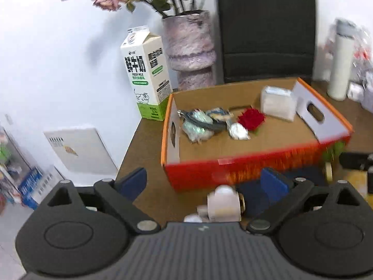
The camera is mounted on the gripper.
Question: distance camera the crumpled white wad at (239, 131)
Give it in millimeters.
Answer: Looks like 390 mm.

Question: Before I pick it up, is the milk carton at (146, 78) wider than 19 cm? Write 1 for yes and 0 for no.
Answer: 0

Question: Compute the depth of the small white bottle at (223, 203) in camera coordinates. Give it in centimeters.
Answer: Somewhere near 23.8 cm.

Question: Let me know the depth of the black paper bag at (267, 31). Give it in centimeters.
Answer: Roughly 42.5 cm from the viewpoint.

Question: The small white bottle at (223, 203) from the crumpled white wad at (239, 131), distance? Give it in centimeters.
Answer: ~18.2 cm

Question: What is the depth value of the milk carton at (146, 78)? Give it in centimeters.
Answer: It's 41.0 cm away.

